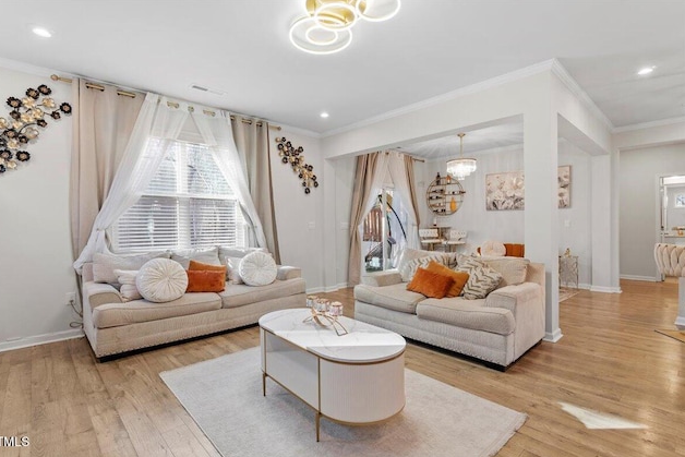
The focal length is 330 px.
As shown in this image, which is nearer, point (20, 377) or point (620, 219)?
point (20, 377)

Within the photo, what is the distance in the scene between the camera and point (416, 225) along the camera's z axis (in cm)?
747

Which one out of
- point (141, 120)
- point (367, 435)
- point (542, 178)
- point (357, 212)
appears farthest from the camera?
point (357, 212)

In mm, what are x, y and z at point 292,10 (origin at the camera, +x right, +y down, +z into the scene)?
(-373, -1636, 2481)

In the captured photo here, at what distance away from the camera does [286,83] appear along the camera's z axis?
12.4ft

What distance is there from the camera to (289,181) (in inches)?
213

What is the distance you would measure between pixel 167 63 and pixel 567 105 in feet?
14.1

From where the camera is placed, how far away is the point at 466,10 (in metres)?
2.47

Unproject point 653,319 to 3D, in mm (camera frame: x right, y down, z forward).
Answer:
(3772, 1097, 4010)

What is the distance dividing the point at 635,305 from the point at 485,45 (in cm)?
425

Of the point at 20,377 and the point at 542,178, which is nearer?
the point at 20,377

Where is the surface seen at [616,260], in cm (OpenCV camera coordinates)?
(464, 54, 560)

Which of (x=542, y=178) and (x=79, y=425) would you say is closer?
(x=79, y=425)

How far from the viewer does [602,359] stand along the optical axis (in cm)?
289

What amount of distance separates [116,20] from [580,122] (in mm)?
4986

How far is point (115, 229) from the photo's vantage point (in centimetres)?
383

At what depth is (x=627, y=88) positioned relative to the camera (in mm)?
3940

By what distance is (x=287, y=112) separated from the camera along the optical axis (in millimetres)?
4757

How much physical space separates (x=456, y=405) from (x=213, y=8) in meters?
3.29

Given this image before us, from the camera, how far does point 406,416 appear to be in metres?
2.07

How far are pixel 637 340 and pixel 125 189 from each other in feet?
18.6

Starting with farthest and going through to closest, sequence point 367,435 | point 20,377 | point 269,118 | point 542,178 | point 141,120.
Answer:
point 269,118 → point 141,120 → point 542,178 → point 20,377 → point 367,435

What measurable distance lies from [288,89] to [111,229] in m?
2.62
